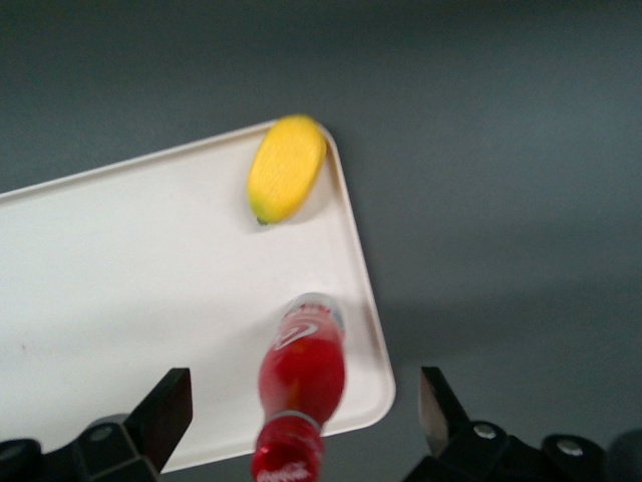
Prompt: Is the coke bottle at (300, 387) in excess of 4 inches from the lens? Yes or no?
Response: yes

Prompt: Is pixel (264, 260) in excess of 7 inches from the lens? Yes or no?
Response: yes

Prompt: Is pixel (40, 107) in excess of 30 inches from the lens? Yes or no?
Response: no

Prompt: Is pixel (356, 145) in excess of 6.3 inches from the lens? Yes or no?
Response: yes

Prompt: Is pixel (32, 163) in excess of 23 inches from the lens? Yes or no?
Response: no

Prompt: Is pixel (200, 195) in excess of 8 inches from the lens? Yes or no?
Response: yes

